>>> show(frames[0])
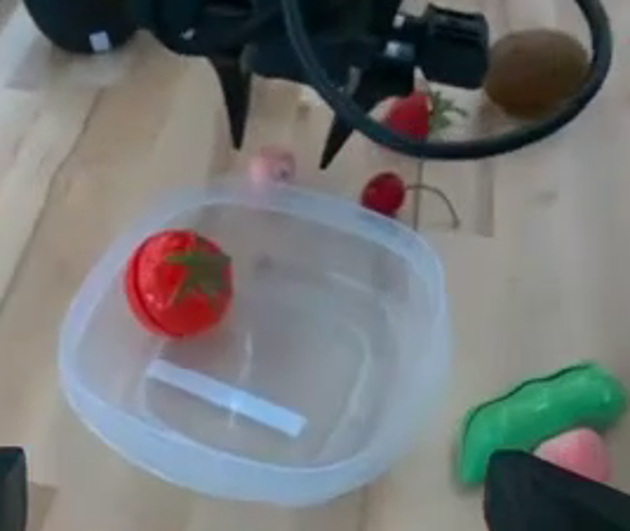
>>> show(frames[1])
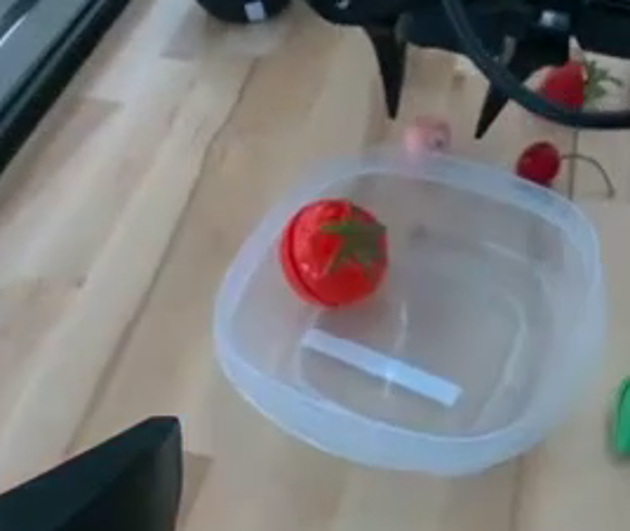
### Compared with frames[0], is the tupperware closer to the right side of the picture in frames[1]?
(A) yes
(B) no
A

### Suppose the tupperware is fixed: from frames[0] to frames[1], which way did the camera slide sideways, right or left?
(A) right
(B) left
B

